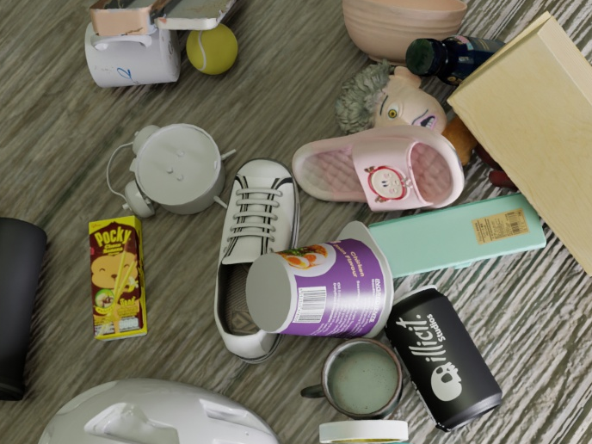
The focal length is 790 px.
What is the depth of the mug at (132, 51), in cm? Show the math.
Edges: (85, 55), (179, 55)
Real span ~ 11.9 cm
Span in the image = 179 - 85 = 94 px
Distance from the camera = focal length * real span / span in the image = 790 * 11.9 / 94 = 100.0 cm
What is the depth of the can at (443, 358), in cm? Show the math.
Edges: (405, 296), (474, 418)
Real span ~ 15.2 cm
Span in the image = sqrt((474 - 405)**2 + (418 - 296)**2) = 140 px
Distance from the camera = focal length * real span / span in the image = 790 * 15.2 / 140 = 85.8 cm
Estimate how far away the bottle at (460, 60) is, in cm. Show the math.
Edges: (407, 47), (489, 58)
Real span ~ 9.4 cm
Span in the image = sqrt((489 - 407)**2 + (58 - 47)**2) = 83 px
Distance from the camera = focal length * real span / span in the image = 790 * 9.4 / 83 = 89.5 cm
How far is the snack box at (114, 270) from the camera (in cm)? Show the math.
Edges: (113, 218), (121, 339)
Real span ~ 14.8 cm
Span in the image = sqrt((121 - 113)**2 + (339 - 218)**2) = 121 px
Distance from the camera = focal length * real span / span in the image = 790 * 14.8 / 121 = 96.6 cm
